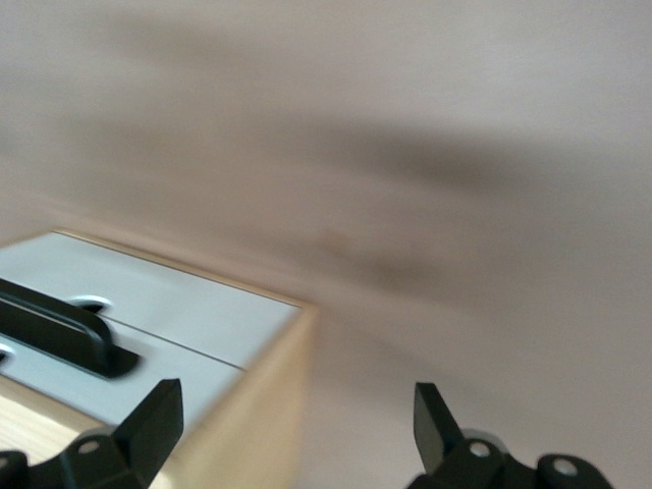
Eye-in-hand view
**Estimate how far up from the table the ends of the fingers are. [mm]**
Roughly 197 mm.

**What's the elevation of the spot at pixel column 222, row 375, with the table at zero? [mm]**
Roughly 126 mm.

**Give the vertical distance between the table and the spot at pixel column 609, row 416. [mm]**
Roughly 0 mm.

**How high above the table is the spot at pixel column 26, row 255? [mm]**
Roughly 75 mm.

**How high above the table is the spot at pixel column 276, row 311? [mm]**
Roughly 34 mm.

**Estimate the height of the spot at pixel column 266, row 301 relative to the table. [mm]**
Roughly 23 mm.

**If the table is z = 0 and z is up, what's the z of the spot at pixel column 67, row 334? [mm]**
Roughly 159 mm.

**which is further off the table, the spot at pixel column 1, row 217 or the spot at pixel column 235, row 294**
The spot at pixel column 235, row 294.

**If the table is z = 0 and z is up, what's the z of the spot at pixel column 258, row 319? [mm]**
Roughly 53 mm.

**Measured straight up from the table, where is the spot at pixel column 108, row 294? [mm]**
Roughly 88 mm.

